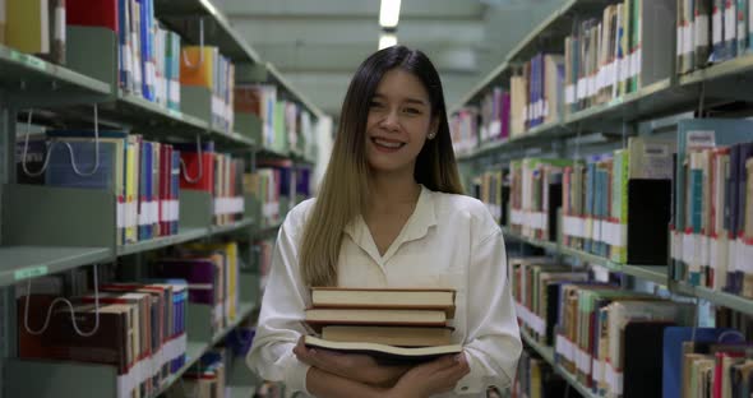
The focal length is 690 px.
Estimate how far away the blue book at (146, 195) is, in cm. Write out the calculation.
Opposite edges: (146, 141), (144, 239)
Real size ≈ 34.6 cm
Apparent size = sqrt((146 - 144)^2 + (239 - 141)^2) = 98 px
Distance = focal length * real size / apparent size = 690 * 34.6 / 98 = 243.6 cm
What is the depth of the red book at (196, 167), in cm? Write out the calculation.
Opposite edges: (197, 149), (197, 190)
Real size ≈ 20.7 cm
Apparent size = 190 - 149 = 41 px
Distance = focal length * real size / apparent size = 690 * 20.7 / 41 = 348.4 cm
